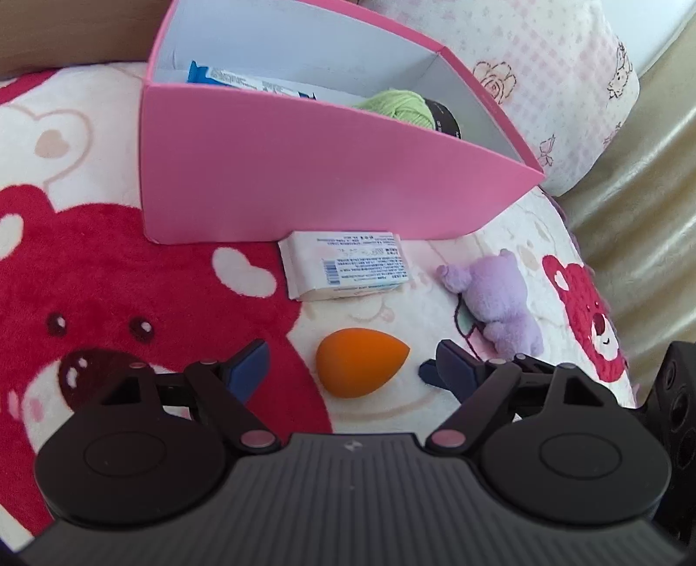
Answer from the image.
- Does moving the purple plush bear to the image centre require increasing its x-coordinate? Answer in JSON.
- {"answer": "no"}
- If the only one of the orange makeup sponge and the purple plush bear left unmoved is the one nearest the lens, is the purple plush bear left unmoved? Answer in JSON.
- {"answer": "no"}
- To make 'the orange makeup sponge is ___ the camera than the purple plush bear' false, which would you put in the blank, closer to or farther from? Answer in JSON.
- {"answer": "farther from"}
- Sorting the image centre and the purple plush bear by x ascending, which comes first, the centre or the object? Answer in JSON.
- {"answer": "the centre"}
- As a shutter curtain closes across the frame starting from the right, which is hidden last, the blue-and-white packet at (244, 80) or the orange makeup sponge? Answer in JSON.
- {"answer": "the blue-and-white packet"}
